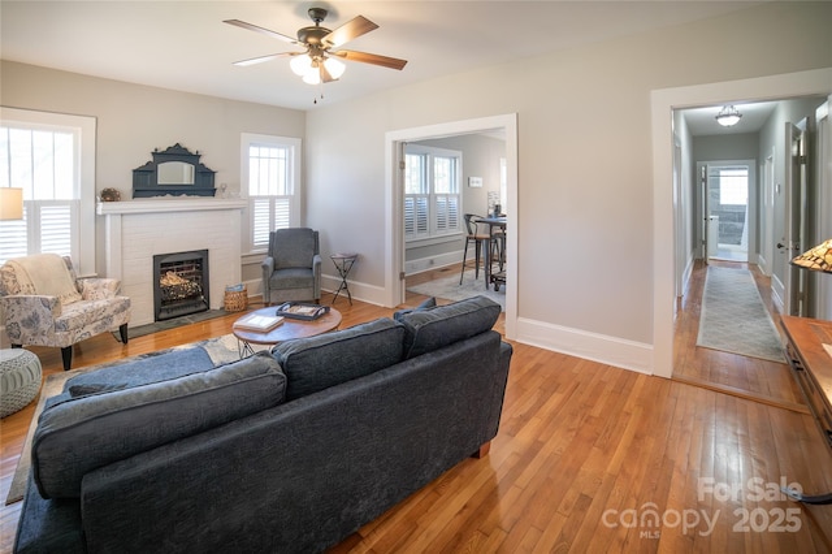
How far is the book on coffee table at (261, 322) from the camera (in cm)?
319.7
